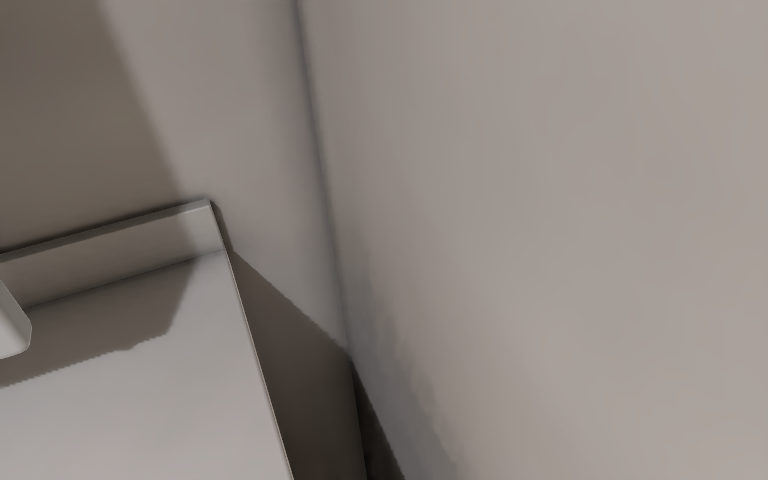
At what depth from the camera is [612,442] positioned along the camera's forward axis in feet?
0.55

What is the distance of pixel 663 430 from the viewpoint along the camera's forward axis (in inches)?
5.63

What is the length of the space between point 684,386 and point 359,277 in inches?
13.74

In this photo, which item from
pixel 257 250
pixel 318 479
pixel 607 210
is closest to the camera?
pixel 607 210

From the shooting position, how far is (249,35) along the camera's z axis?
1.266 feet

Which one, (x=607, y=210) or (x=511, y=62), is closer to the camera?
(x=607, y=210)

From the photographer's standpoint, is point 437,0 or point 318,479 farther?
point 318,479

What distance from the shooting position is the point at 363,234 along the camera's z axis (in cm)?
40.4

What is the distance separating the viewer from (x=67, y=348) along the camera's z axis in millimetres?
407

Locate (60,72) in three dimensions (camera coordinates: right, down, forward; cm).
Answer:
(-21.2, -11.0, 35.4)

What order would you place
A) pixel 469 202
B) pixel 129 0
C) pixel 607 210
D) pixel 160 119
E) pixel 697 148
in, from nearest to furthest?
pixel 697 148, pixel 607 210, pixel 469 202, pixel 129 0, pixel 160 119

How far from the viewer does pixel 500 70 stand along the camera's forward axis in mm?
165

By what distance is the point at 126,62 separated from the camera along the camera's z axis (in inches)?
14.39

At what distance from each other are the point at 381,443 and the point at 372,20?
51.8 centimetres

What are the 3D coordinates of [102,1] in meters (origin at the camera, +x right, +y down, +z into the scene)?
(-0.176, -0.149, 0.338)

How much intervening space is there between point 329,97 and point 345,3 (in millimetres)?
98

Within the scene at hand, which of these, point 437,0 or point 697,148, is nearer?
point 697,148

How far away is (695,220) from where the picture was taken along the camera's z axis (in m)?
0.11

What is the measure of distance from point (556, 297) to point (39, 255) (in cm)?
40.0

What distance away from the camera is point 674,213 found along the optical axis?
118mm

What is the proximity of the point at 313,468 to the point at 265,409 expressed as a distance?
525mm

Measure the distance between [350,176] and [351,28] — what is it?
0.398 feet

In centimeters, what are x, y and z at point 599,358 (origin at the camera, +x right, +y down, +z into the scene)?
(6.4, 3.5, 16.1)
